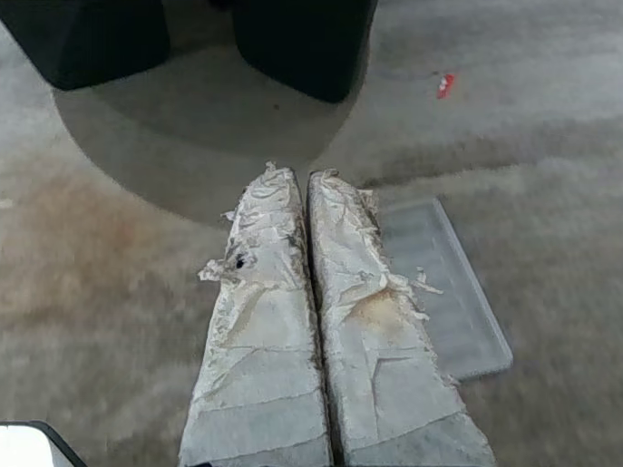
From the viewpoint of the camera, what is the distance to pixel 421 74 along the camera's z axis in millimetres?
1076

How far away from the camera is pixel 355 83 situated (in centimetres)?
106.6

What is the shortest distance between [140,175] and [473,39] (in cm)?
67.6

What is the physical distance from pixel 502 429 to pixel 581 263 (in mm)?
274

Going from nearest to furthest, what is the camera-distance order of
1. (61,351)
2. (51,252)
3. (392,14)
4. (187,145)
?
(61,351) → (51,252) → (187,145) → (392,14)

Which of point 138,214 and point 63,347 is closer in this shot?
point 63,347

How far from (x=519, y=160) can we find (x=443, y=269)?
0.25m

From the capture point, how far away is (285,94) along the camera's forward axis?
104.9cm

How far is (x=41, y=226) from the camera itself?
0.89 meters

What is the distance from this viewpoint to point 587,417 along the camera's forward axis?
0.73 metres

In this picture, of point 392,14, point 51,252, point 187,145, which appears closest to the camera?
point 51,252

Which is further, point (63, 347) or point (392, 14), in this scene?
point (392, 14)

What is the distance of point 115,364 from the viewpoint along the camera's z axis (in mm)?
759

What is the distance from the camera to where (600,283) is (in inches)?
32.65

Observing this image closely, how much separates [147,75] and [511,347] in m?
0.79

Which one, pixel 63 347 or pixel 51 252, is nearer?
pixel 63 347

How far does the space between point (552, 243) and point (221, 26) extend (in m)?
0.74

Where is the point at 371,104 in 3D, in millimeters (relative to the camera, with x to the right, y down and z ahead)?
(100, -225, 1034)

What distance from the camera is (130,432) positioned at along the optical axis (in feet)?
2.33

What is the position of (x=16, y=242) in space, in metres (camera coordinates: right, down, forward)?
(-0.465, 0.015, 0.870)

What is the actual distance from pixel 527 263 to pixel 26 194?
78.4 centimetres

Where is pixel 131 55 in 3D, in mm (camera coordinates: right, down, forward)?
(-336, -330, 1048)

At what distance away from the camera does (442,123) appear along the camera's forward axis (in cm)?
100.6
